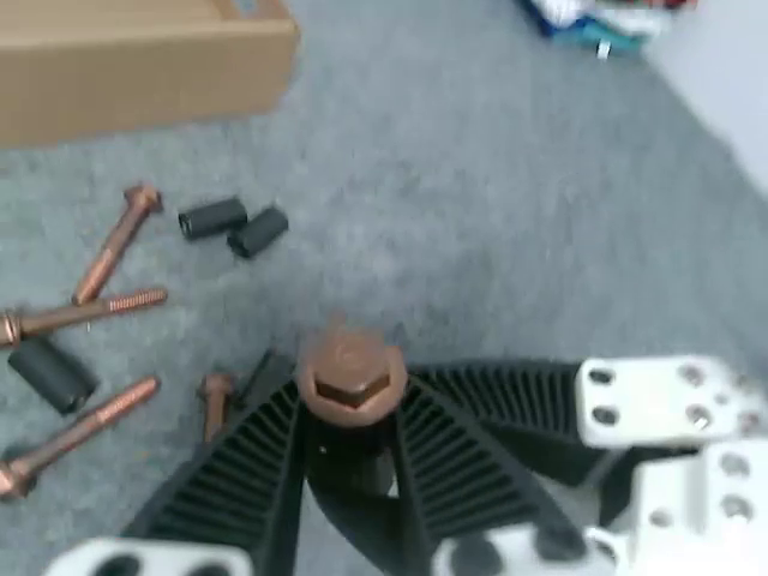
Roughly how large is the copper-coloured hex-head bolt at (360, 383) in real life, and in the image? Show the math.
True span ≈ 2.1 cm
Edge pixels: (309, 351), (396, 406)
Apparent span = √((396 − 309)² + (406 − 351)²) = 103 px
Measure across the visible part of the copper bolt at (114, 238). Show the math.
True span ≈ 7.1 cm
Edge pixels: (73, 295), (153, 187)
Apparent span = √((153 − 73)² + (295 − 187)²) = 134 px
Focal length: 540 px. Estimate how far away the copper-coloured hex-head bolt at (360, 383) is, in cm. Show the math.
Distance from the camera = focal length × true span ÷ apparent span = 540 × 2.1 ÷ 103 = 11.0 cm
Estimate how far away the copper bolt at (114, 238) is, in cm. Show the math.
Distance from the camera = focal length × true span ÷ apparent span = 540 × 7.1 ÷ 134 = 28.6 cm
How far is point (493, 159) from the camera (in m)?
0.440
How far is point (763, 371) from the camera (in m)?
0.433
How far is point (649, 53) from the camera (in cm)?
63.4
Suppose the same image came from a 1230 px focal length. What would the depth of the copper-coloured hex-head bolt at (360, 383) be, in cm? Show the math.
Distance from the camera = focal length × true span ÷ apparent span = 1230 × 2.1 ÷ 103 = 25.1 cm
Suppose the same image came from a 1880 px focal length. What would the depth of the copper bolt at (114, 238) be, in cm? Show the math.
Distance from the camera = focal length × true span ÷ apparent span = 1880 × 7.1 ÷ 134 = 99.6 cm
